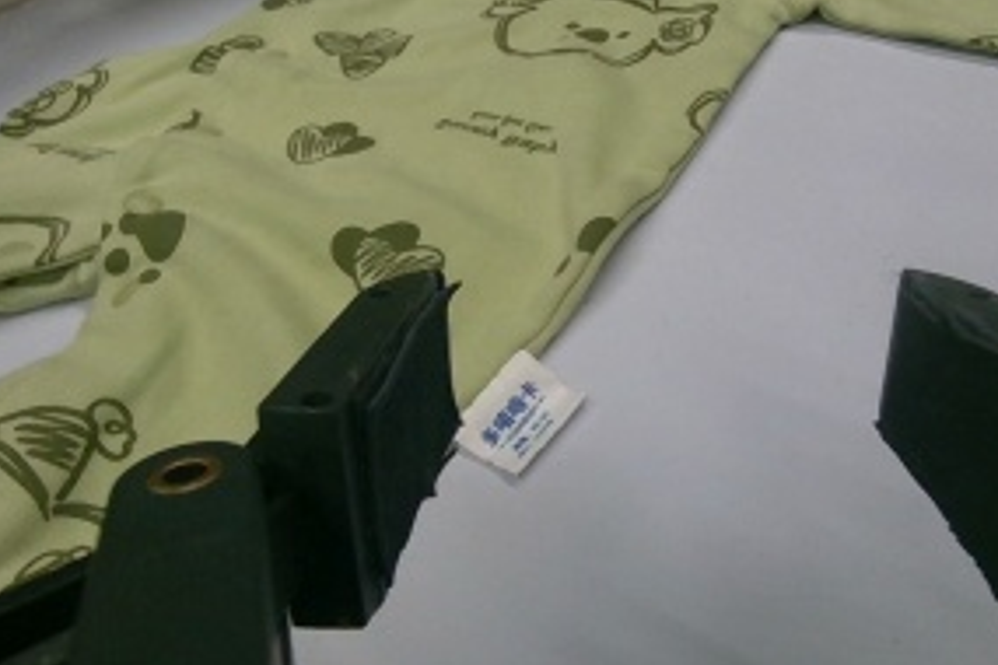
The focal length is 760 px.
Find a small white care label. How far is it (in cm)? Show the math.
Pixel: (516, 411)
Endpoints: (483, 459), (553, 372)
Span in the image = sqrt((553 - 483)**2 + (459 - 372)**2) = 112 px
Real span ~ 2.5 cm
Depth = focal length * real span / span in the image = 760 * 2.5 / 112 = 17.0 cm
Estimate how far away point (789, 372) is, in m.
0.171
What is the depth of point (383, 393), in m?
0.075
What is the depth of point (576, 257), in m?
0.196
